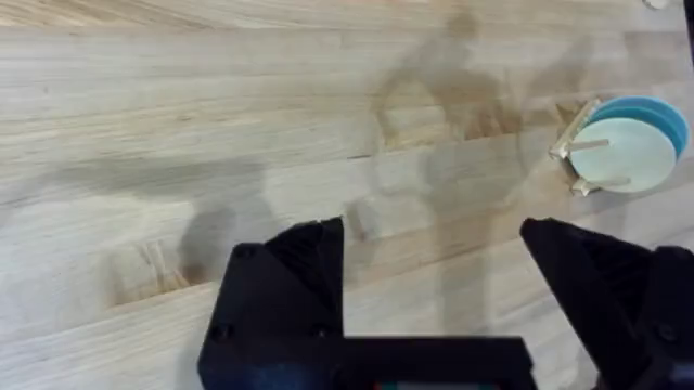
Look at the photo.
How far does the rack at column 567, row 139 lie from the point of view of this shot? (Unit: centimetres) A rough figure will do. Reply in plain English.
Along the camera's viewing axis, the rack at column 567, row 139 is 55 cm out.

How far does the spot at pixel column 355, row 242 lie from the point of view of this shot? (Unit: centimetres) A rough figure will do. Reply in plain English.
Along the camera's viewing axis, the spot at pixel column 355, row 242 is 42 cm out.

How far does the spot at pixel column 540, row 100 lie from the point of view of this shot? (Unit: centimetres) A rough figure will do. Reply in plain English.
Along the camera's viewing axis, the spot at pixel column 540, row 100 is 55 cm out.

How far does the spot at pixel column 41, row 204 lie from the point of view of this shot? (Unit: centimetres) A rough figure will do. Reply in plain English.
Along the camera's viewing axis, the spot at pixel column 41, row 204 is 30 cm out.

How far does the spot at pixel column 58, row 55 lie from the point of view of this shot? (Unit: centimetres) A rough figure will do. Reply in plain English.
Along the camera's viewing axis, the spot at pixel column 58, row 55 is 31 cm out.

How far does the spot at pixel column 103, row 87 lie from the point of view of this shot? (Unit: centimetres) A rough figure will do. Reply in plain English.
Along the camera's viewing axis, the spot at pixel column 103, row 87 is 33 cm out.

